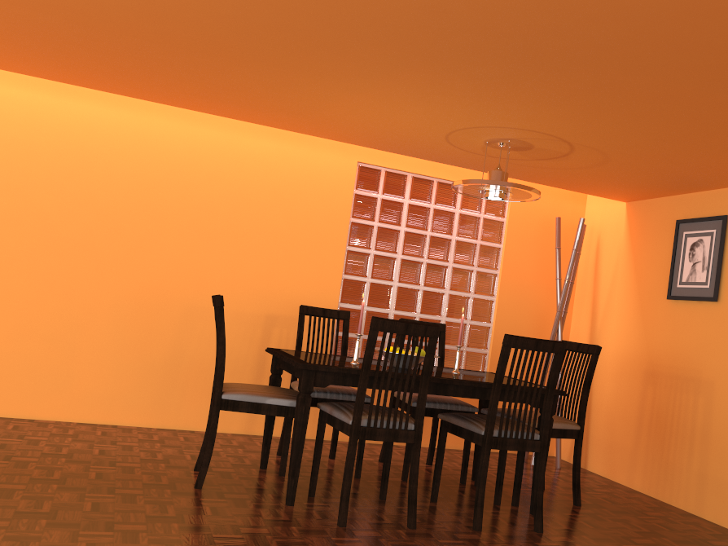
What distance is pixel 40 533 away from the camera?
7.33 feet

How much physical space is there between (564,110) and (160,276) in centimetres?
238

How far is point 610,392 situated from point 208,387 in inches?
96.3

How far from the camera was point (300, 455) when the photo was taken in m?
2.89

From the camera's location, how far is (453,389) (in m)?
3.12

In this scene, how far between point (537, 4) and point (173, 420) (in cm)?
306

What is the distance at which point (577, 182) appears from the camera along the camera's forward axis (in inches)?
165

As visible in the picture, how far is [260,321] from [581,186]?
2.06m

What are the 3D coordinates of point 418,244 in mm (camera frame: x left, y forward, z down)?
(-350, 4604, -179)

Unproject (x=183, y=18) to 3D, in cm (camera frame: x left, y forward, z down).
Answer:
(61, 246, -86)

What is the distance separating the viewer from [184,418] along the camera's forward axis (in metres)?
4.12

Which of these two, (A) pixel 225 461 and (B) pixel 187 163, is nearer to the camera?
(A) pixel 225 461

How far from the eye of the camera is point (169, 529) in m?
2.43

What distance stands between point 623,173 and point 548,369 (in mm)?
1604

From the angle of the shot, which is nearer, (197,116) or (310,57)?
(310,57)

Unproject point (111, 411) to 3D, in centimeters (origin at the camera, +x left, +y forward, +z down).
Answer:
(140, 399, 77)

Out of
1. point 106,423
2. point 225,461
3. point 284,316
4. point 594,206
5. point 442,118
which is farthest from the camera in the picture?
point 594,206

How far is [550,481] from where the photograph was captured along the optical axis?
4048 millimetres

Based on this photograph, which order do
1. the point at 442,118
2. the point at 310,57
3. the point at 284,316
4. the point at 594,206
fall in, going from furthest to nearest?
the point at 594,206, the point at 284,316, the point at 442,118, the point at 310,57

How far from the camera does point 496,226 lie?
15.7ft

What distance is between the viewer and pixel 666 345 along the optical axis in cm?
406

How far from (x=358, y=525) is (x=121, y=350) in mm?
1906

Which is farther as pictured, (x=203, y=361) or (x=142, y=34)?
(x=203, y=361)
